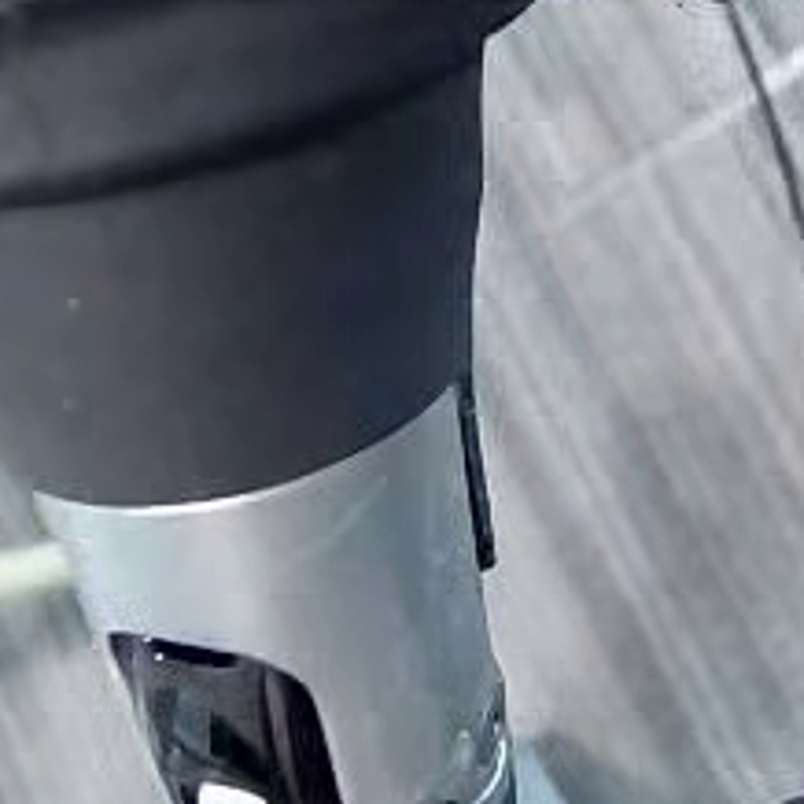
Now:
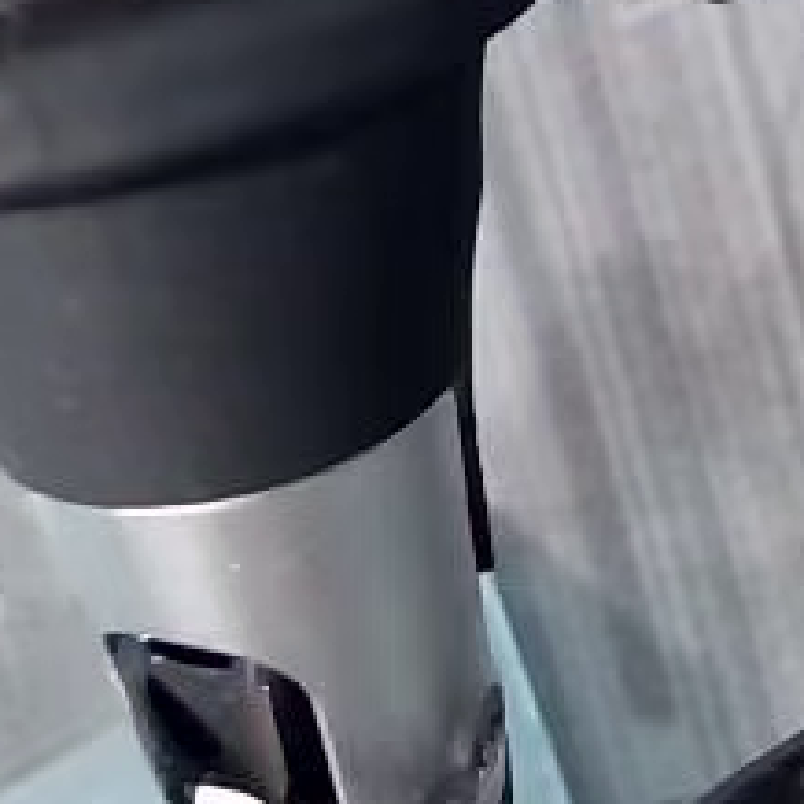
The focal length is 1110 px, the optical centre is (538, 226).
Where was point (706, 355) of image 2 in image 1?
[726, 523]
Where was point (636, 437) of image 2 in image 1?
[679, 623]
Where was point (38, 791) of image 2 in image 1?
out of view
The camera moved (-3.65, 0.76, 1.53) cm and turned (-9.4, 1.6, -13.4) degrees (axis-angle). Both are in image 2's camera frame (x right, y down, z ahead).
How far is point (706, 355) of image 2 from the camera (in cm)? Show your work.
Same point in image 1: (726, 523)
Lens distortion: small
Corrected for the turn = (726, 523) rotated by (9.4, -1.6, 13.4) degrees = (639, 366)
Disparity in x = 639 - 706 = -67 px
Pixels from centre = 639 - 538 = 101 px
Depth = (focal length * move right - pixels from centre * move ahead) / disparity = (1110 * (-3.65) - 101 * 1.53) / (-67) = (-4051.5 - 154.53) / (-67) = -4206.03 / (-67) = 62.8 cm
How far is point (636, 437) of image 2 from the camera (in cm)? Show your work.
Same point in image 1: (679, 623)
Lens distortion: small
Corrected for the turn = (679, 623) rotated by (9.4, -1.6, 13.4) degrees = (572, 445)
Disparity in x = 572 - 636 = -64 px
Pixels from centre = 572 - 538 = 34 px
Depth = (focal length * move right - pixels from centre * move ahead) / disparity = (1110 * (-3.65) - 34 * 1.53) / (-64) = (-4051.5 - 52.02) / (-64) = -4103.52 / (-64) = 64.1 cm
